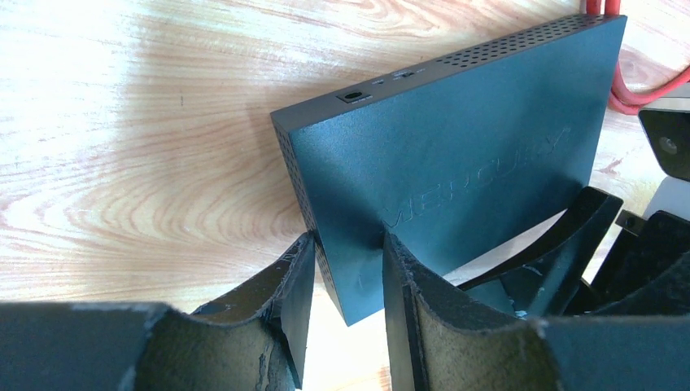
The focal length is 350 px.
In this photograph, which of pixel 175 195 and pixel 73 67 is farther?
pixel 175 195

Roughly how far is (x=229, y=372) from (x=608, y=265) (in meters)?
0.206

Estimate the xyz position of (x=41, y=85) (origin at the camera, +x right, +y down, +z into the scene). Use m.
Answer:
(-0.088, -0.032, 0.099)

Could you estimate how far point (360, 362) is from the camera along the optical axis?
22.4 cm

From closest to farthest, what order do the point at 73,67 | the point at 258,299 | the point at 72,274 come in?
the point at 258,299 → the point at 73,67 → the point at 72,274

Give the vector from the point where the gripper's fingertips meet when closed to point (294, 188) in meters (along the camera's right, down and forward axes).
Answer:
(-0.021, -0.022, -0.007)

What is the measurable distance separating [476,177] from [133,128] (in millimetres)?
131

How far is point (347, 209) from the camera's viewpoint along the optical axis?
0.423 ft

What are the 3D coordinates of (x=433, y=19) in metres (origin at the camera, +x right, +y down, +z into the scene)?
(0.033, -0.072, 0.141)

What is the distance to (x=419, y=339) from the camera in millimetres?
69

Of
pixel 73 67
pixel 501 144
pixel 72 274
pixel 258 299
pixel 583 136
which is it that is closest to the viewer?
pixel 258 299

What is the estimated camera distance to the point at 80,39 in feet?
0.320

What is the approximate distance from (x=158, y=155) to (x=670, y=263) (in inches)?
8.04

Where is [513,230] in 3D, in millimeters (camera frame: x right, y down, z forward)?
(86, 17, 186)

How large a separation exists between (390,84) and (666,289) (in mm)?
126

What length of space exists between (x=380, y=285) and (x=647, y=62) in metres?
0.218

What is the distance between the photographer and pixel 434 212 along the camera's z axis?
15.1 centimetres

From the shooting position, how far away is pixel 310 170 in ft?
0.377

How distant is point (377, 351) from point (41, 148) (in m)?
0.200

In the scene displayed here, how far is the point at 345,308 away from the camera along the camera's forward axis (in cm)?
15.3

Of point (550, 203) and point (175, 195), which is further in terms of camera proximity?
point (550, 203)

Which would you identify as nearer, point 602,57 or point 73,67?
point 73,67

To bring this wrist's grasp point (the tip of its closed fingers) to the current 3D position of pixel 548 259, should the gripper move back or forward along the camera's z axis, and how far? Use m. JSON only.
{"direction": "forward", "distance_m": 0.034}

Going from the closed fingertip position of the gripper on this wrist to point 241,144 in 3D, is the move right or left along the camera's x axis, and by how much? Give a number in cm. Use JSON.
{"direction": "left", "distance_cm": 4.0}

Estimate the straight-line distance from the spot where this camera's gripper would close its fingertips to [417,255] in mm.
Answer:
34

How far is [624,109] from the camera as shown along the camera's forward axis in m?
0.218

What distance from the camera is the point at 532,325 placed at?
0.034 metres
